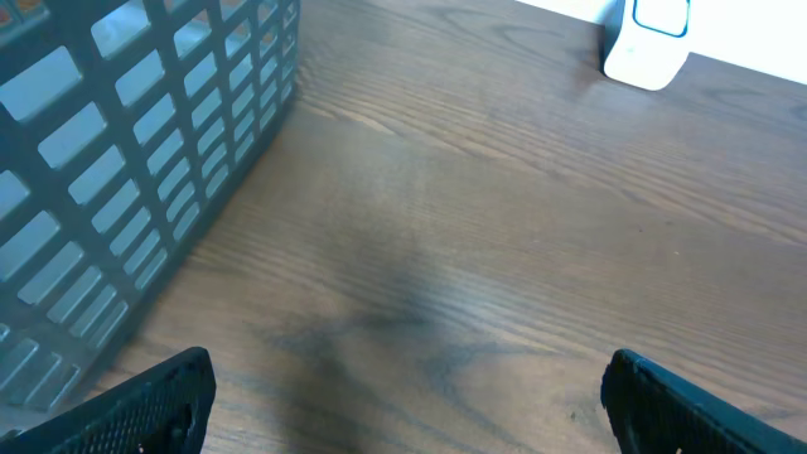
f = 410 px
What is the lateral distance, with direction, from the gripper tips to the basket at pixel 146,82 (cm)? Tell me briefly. About 10.8 cm to the left, I think.
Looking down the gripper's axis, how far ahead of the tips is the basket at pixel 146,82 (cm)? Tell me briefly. 10.8 cm along the approach axis.
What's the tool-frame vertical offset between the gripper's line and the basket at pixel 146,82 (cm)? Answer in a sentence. Nudge it 5.2 cm up.
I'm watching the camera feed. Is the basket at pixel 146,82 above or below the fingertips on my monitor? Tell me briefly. In the picture, the basket at pixel 146,82 is above the fingertips.
